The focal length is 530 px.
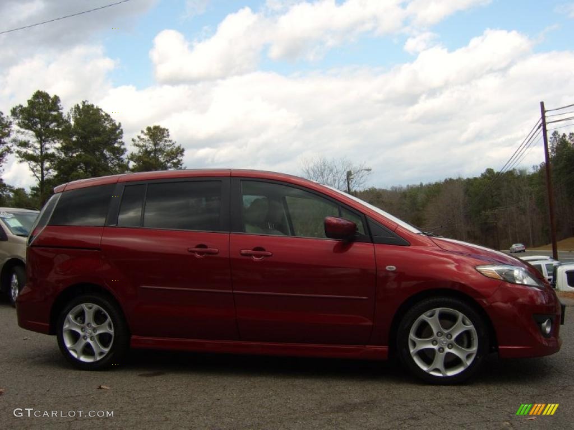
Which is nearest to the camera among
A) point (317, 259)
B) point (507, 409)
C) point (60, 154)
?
point (507, 409)

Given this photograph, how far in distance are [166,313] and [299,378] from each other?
1.22 metres

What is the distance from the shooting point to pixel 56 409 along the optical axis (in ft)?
12.0

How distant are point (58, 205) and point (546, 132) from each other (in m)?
29.3

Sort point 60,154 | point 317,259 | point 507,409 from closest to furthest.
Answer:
1. point 507,409
2. point 317,259
3. point 60,154

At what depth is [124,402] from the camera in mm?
3773

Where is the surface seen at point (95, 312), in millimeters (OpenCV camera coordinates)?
(-1671, 854, 4609)

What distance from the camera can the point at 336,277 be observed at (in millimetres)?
4148

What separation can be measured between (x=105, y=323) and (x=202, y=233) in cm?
117

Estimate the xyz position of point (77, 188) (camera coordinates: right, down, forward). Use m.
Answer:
(-1.95, -0.24, 4.93)

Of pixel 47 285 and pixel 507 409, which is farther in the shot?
pixel 47 285

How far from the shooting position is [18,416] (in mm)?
3520

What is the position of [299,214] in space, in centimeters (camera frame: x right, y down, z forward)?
(11, 0, 445)

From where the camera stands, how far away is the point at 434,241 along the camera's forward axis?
4.27 m

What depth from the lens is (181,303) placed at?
438cm

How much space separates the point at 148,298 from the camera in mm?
4449

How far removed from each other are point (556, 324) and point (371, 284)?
59.1 inches

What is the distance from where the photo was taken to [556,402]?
3.65m

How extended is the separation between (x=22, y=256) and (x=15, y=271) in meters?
0.33

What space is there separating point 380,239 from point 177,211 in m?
1.75

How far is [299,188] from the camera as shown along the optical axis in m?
4.51

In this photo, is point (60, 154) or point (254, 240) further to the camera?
point (60, 154)
